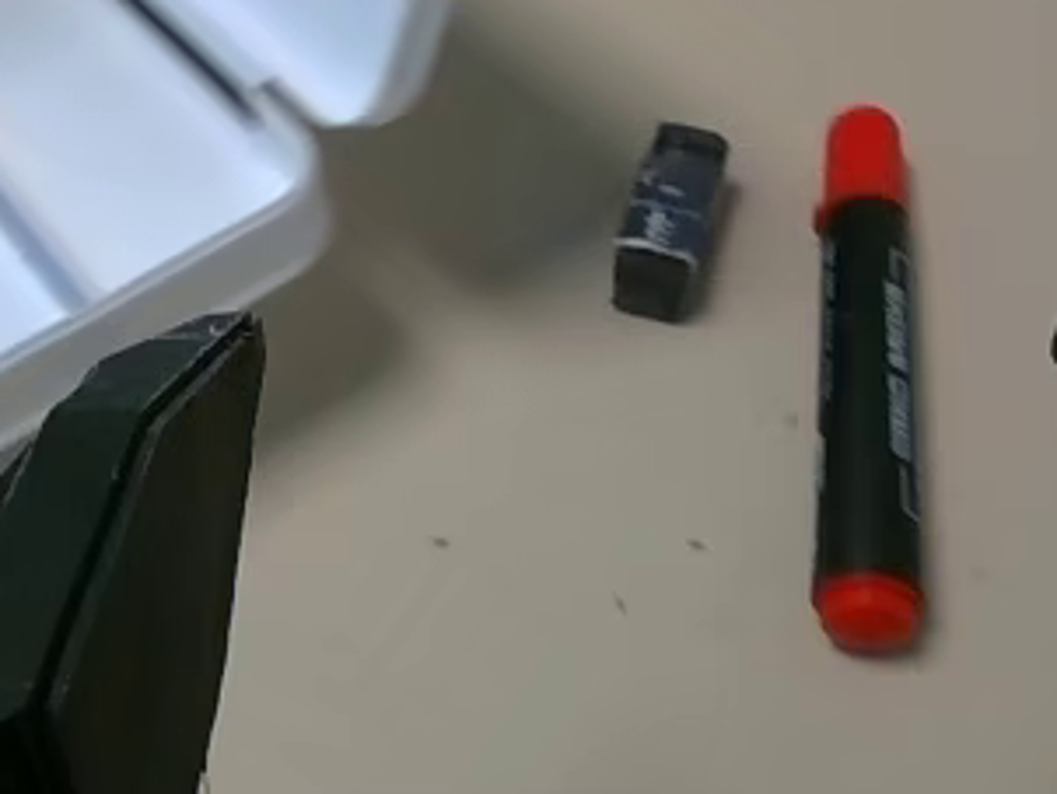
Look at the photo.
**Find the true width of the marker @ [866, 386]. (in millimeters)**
Around 17mm

